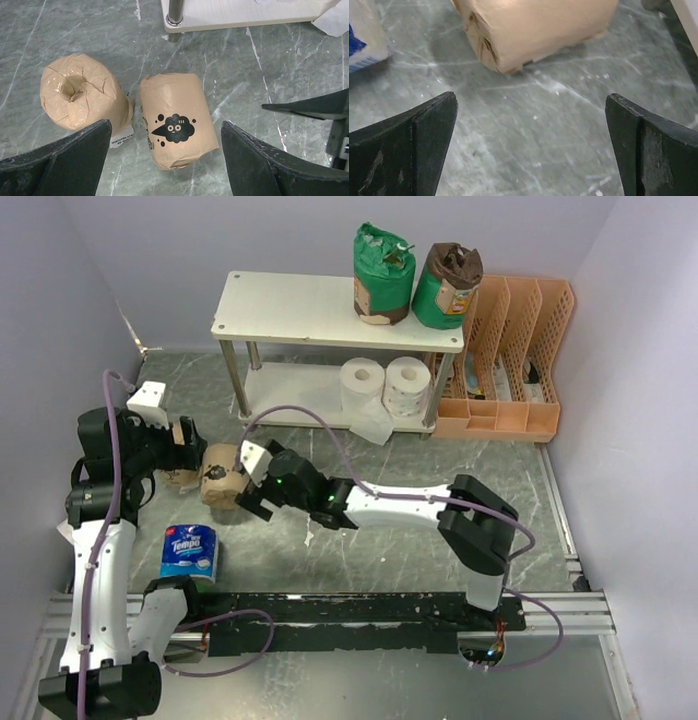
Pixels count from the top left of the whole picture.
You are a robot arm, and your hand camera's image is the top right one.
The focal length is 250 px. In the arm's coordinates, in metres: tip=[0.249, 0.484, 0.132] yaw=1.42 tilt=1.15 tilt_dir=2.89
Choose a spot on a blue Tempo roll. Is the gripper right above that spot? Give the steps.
Blue Tempo roll: at (349, 24)
Spot straight below the gripper: (512, 111)
Offset right in the image ≈ -0.120 m
Offset up in the image ≈ 0.047 m
Image right, in the arm's axes = (cos(yaw), sin(yaw)) = (cos(1.42), sin(1.42)) = (0.150, 0.989)
Image up, in the arm's axes = (-sin(yaw), cos(yaw)) = (-0.989, 0.150)
Move = offset right × image right + offset up × image up = -0.120 × (0.150, 0.989) + 0.047 × (-0.989, 0.150) = (-0.064, -0.112) m
Target = tip + move = (0.249, 0.484) + (-0.064, -0.112) = (0.185, 0.372) m
Length of the move = √((-0.064)² + (-0.112)²) = 0.129 m
Lined up (within 0.02 m)? 0.129 ≥ 0.02, so no
